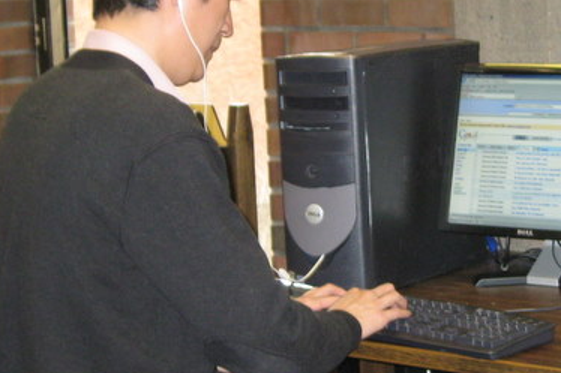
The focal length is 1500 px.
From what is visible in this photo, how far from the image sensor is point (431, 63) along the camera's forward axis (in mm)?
2509

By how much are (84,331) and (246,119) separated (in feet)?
4.02

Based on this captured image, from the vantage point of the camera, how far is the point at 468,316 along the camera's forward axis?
216 cm

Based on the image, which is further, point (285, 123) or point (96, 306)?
point (285, 123)

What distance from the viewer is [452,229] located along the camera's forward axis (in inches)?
97.3

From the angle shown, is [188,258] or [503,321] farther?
[503,321]

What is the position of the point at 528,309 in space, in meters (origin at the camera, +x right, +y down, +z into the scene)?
(0.38, 0.19, 2.26)

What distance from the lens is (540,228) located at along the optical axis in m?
2.38

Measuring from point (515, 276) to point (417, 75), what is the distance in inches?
14.5

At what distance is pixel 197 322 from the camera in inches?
70.6

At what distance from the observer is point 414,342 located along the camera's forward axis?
2.11 meters

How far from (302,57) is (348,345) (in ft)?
1.94

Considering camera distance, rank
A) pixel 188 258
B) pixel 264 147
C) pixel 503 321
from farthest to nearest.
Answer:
pixel 264 147, pixel 503 321, pixel 188 258

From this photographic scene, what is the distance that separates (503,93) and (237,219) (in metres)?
0.75

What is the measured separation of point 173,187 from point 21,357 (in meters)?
0.29

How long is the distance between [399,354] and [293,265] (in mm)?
379

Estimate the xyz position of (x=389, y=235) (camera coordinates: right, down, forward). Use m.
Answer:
(0.18, 0.08, 2.43)

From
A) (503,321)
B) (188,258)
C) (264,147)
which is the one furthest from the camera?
(264,147)

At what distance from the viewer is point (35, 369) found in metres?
1.81

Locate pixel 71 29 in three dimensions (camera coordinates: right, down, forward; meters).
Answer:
(-0.52, -0.39, 3.80)

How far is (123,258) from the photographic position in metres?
1.79

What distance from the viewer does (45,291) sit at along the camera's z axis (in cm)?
179

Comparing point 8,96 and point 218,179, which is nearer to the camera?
point 218,179
